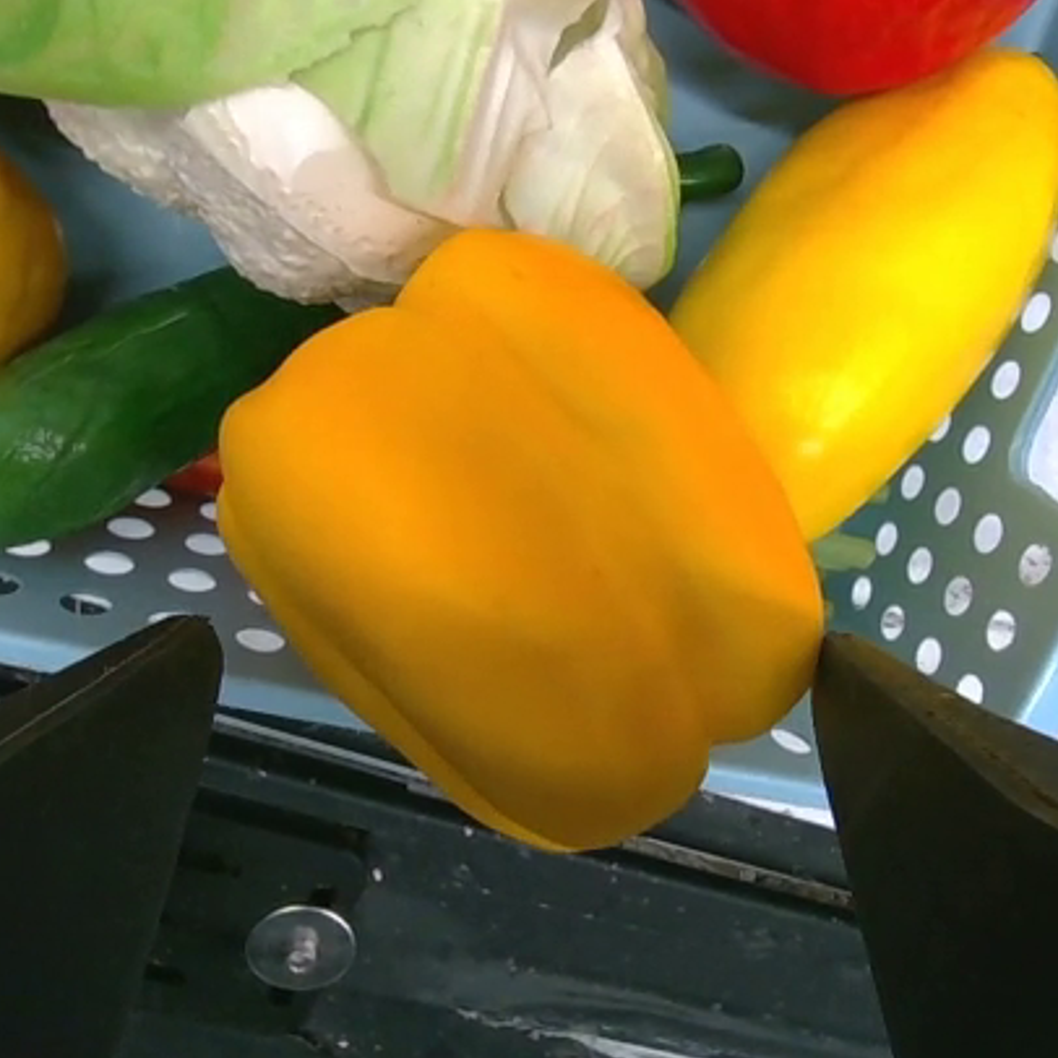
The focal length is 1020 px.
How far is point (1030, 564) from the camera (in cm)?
19.6
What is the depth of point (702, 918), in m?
0.307
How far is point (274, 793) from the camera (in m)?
0.271
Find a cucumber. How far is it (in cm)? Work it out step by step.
Pixel: (100, 410)
Opposite edges: (83, 322), (175, 474)
Apparent span = √((175 − 83)² + (474 − 322)²) = 178 px
True span ≈ 2.9 cm
Distance = focal length × true span ÷ apparent span = 1020 × 2.9 ÷ 178 = 16.6 cm
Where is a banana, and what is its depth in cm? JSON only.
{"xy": [882, 282], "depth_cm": 17.0}
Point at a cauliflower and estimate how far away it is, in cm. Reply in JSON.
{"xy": [413, 128], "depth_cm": 13.2}
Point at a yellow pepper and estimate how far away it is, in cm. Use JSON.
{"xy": [517, 545], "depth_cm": 12.2}
